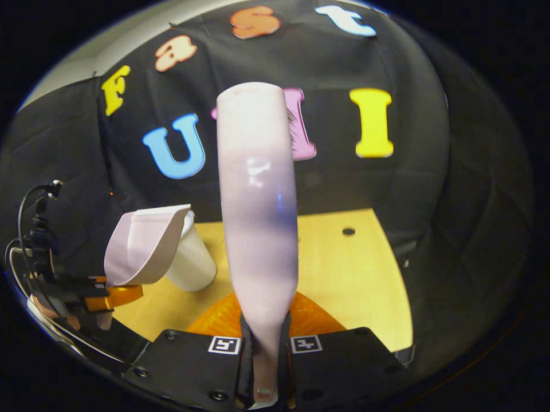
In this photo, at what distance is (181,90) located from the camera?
0.529 metres

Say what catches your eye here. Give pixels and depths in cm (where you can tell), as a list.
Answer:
- broom [256,218]: 7.7 cm
- dustpan [144,246]
- garbage bin [191,260]: 45.9 cm
- table [351,275]: 47.7 cm

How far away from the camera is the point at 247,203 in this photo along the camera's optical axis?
77 mm

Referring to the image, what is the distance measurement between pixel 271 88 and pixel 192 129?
0.698 m

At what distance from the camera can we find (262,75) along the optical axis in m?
0.479

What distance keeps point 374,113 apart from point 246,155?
0.666 m

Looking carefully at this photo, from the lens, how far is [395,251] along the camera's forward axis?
83.7 centimetres

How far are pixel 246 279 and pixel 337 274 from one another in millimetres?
498

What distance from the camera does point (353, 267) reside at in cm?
50.1

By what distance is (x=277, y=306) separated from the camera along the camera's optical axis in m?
0.081

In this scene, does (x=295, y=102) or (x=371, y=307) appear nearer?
(x=371, y=307)

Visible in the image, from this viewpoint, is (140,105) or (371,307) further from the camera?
(140,105)

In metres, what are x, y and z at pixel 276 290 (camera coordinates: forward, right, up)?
(0.081, 0.001, -0.047)

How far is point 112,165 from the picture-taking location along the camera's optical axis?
76.1cm

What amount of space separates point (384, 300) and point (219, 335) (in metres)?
0.492

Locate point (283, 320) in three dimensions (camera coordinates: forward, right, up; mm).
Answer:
(83, 6, -72)

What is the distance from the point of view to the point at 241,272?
0.266 feet

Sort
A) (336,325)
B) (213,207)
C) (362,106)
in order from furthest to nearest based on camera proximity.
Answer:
(213,207)
(362,106)
(336,325)
